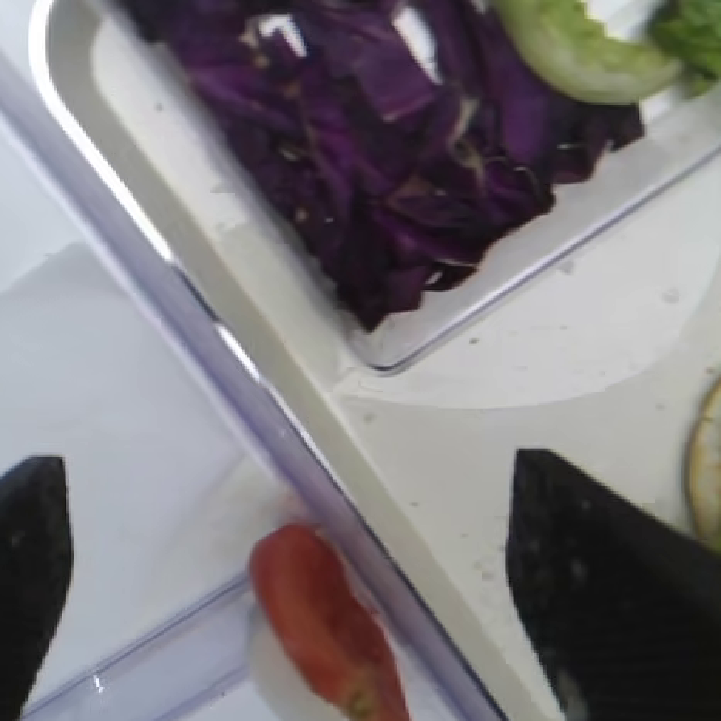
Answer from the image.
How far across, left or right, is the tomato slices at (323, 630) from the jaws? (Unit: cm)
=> From here, 1.0 centimetres to the right.
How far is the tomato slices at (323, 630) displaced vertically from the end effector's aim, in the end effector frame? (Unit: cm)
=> That's 8.7 centimetres down, gripper frame.
